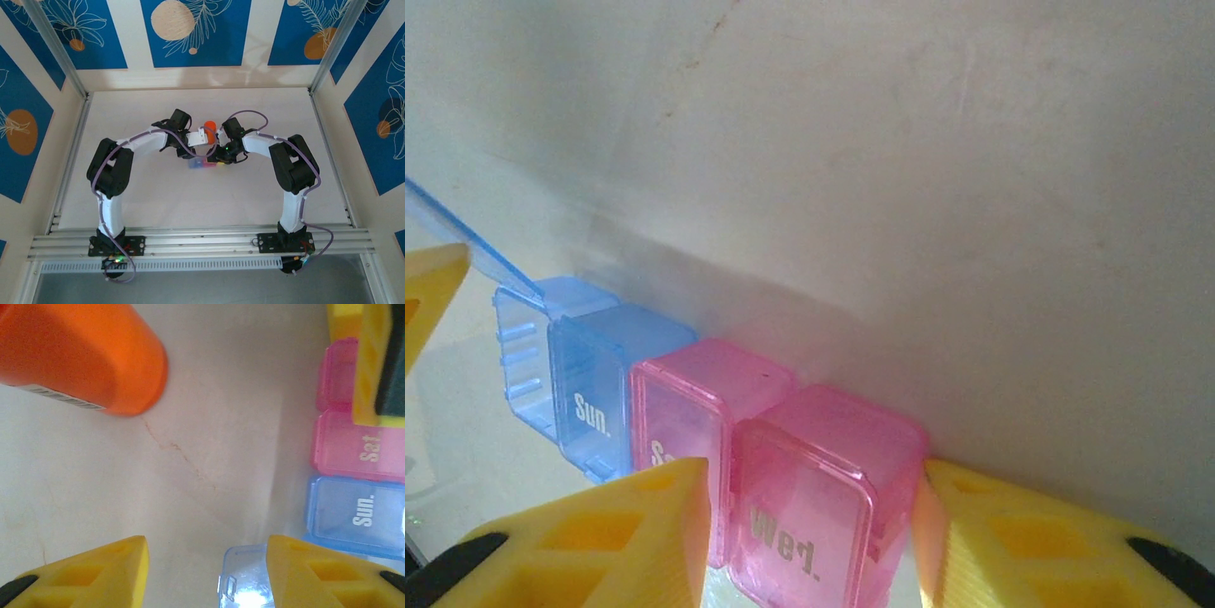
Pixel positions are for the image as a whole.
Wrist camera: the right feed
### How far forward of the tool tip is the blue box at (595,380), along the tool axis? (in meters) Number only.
0.018

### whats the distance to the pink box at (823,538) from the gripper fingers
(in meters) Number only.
0.017

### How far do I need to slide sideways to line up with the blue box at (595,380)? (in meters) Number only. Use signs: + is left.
+0.047

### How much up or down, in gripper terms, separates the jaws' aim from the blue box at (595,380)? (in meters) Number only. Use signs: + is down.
-0.010

